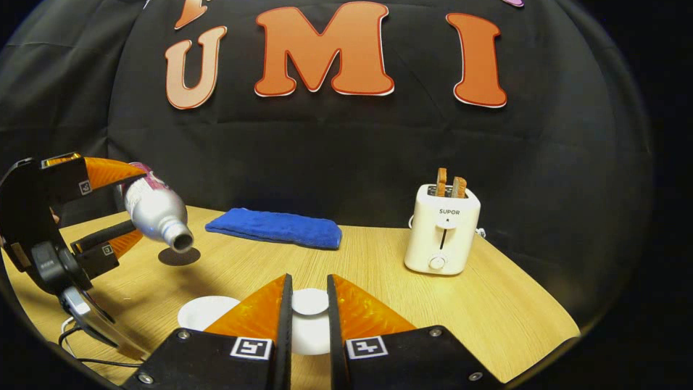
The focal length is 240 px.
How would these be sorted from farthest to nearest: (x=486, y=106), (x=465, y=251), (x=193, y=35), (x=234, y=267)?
(x=193, y=35)
(x=486, y=106)
(x=234, y=267)
(x=465, y=251)

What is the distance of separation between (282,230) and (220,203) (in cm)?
29.9

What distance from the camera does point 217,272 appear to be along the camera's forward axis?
37.1 centimetres

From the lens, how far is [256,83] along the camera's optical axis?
554 mm

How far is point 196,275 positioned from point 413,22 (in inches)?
32.00

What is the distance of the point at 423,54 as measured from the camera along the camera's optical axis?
44.7cm

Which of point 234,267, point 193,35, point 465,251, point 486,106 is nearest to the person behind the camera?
point 465,251

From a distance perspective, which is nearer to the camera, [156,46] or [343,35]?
[343,35]

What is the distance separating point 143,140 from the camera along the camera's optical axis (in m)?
0.658

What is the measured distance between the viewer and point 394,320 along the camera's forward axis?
9.8 cm

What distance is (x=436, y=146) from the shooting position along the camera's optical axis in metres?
0.534

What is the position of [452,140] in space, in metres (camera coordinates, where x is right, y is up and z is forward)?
(0.267, 0.142, 0.517)

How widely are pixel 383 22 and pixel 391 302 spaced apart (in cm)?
69.0

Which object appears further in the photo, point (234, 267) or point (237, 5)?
point (237, 5)

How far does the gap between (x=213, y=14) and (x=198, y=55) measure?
0.683 feet

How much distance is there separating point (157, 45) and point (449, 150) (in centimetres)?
117.1

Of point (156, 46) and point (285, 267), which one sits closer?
point (285, 267)

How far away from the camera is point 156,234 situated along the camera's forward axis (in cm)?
16.3

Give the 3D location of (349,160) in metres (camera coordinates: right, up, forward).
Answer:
(0.010, 0.100, 0.594)

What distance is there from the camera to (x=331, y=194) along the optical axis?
639 mm

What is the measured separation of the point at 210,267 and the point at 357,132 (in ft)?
1.604

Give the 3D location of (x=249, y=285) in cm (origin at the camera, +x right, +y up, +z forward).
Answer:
(-16.0, -18.5, 35.2)

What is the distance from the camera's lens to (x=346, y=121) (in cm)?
55.7
